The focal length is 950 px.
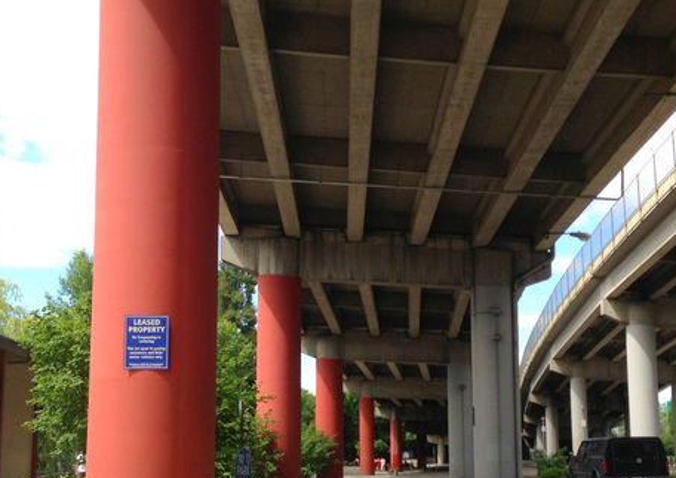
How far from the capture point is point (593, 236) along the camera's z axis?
142 feet

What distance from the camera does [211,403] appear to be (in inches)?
500

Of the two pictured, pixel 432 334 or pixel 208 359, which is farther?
pixel 432 334

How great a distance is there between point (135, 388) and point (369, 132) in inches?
547

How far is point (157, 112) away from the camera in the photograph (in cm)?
1265

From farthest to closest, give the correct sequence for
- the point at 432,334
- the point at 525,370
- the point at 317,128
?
the point at 525,370
the point at 432,334
the point at 317,128

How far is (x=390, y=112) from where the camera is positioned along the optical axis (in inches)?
1024

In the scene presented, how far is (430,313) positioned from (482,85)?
31493 millimetres

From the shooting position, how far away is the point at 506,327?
116 ft

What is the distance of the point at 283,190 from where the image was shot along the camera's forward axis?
30.4 meters

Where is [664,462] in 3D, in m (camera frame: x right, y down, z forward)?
(9.42, 6.43, 26.62)

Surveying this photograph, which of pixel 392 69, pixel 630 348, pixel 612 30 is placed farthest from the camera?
pixel 630 348

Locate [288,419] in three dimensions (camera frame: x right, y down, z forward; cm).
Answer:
(-183, 667, 3510)

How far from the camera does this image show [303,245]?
36871 mm

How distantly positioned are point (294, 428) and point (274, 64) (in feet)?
55.1

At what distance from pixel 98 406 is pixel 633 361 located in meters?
38.8

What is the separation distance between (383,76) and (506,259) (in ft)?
48.0

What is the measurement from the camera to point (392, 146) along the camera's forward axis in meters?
28.5

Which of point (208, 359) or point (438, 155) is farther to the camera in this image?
point (438, 155)

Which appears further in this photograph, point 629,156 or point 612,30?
point 629,156

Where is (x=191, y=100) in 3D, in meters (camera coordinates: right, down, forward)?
(-1.95, -1.85, 12.93)

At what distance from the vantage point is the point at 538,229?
117 feet

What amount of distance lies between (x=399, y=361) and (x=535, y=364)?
19.7 metres
